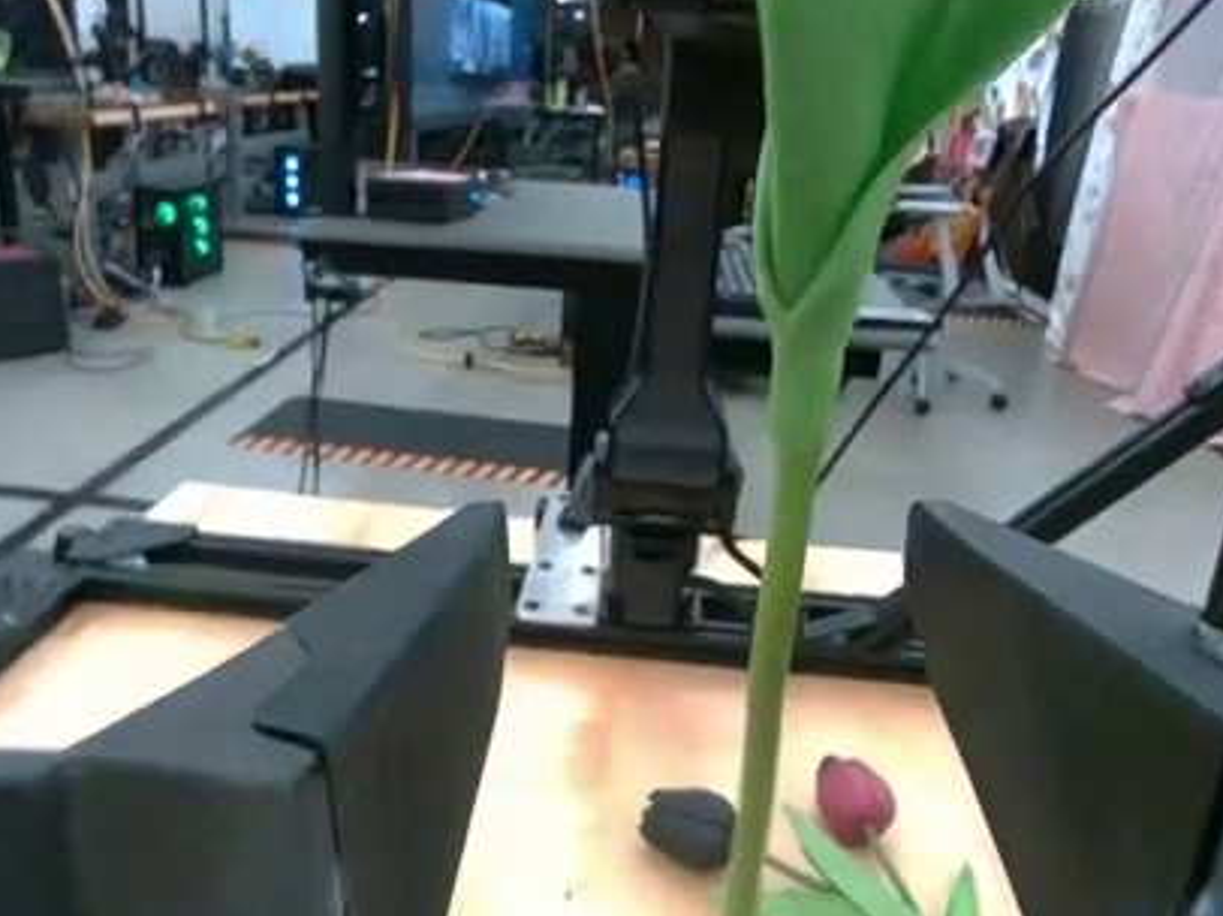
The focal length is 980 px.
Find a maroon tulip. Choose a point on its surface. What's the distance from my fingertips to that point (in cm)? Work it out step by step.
Where the fingertips would meet: at (710, 563), depth ≈ 11.0 cm
Maroon tulip: at (847, 787), depth ≈ 47.6 cm
Forward = object depth - fingertip depth = 47.6 - 11.0 = 36.6 cm
Right of the fingertips ≈ 10.1 cm
Down from the fingertips ≈ 17.4 cm
Straight-line distance = sqrt(forward^2 + right^2 + down^2) = sqrt(36.6^2 + 10.1^2 + 17.4^2) = 41.8 cm
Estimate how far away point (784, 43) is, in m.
0.090
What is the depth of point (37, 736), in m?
0.502
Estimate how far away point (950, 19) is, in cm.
9.0
